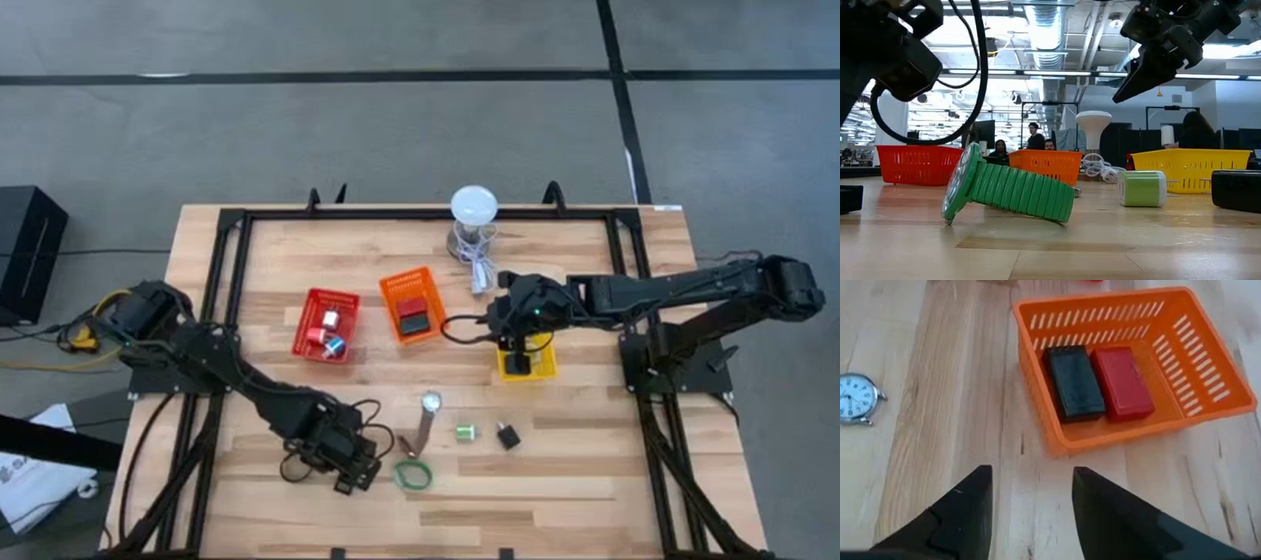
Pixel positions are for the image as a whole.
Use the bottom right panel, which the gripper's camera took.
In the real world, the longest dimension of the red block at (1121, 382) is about 0.06 metres.
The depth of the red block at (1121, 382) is 0.28 metres.
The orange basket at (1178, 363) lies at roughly 0.30 metres from the camera.
